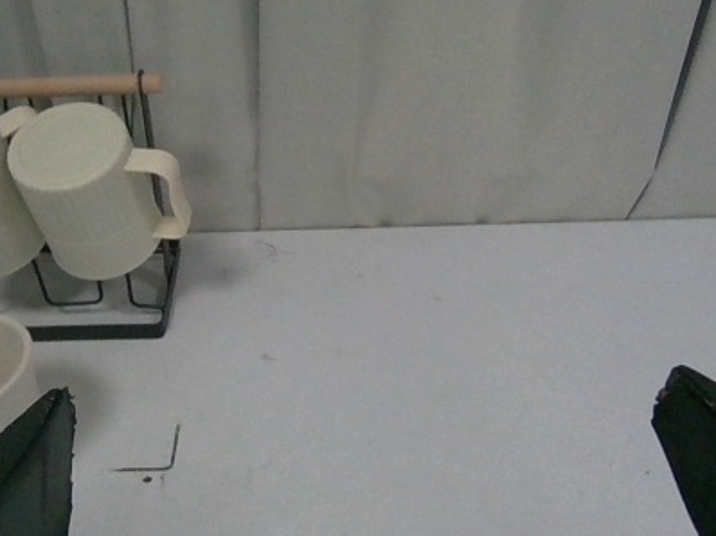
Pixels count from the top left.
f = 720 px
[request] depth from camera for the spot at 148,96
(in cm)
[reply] 52.4 cm
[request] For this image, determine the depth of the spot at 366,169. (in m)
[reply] 0.611 m
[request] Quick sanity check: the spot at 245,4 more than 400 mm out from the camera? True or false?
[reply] true
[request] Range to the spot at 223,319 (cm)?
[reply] 53.6 cm
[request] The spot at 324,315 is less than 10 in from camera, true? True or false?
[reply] false
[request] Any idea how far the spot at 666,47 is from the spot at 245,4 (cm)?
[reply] 31.8 cm
